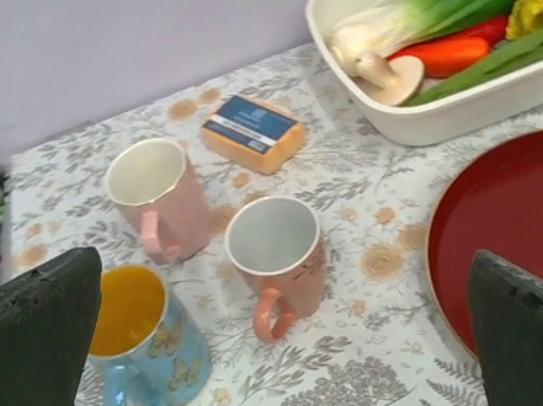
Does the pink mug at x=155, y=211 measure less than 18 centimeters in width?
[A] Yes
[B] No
A
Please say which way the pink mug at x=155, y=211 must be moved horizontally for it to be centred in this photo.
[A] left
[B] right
B
